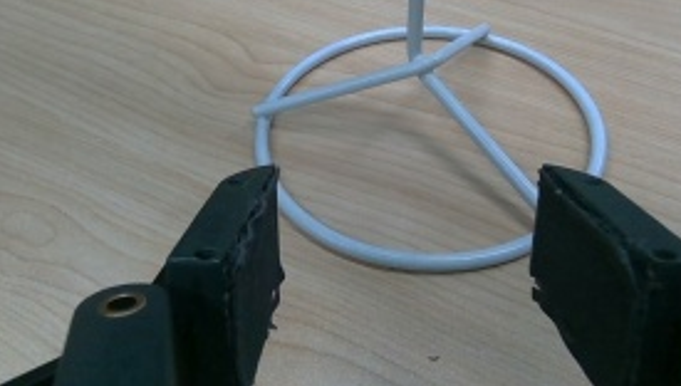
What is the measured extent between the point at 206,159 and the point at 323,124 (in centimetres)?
4.8

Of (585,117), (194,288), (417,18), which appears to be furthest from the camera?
(585,117)

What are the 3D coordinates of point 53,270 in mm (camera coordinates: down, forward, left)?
(26, 185, 96)

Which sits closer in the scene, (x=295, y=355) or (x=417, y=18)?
(x=295, y=355)

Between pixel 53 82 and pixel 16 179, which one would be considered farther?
pixel 53 82

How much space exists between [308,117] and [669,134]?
0.469 feet

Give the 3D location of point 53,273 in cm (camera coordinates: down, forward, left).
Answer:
(2.7, 18.4, 9.5)

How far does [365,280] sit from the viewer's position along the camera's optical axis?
0.564ft

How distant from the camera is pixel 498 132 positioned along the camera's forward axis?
0.211 metres

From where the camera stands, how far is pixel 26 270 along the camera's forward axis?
186mm

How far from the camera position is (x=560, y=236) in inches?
3.53

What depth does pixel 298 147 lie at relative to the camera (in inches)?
8.44

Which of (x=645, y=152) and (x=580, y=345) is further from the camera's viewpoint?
(x=645, y=152)

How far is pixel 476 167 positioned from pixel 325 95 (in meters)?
0.064

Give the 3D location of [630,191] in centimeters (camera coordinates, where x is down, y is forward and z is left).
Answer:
(0.0, 18.6, -10.2)

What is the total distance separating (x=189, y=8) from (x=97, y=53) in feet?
0.180

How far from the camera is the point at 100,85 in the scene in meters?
0.253

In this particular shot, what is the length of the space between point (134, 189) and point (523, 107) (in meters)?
0.158

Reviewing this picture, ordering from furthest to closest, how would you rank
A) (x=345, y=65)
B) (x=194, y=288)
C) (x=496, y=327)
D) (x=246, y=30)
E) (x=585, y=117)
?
1. (x=246, y=30)
2. (x=345, y=65)
3. (x=585, y=117)
4. (x=496, y=327)
5. (x=194, y=288)

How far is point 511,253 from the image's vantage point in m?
0.170

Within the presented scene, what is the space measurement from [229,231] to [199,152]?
14.6cm

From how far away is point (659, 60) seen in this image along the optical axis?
23.3cm

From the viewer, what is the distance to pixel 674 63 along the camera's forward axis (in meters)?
0.231
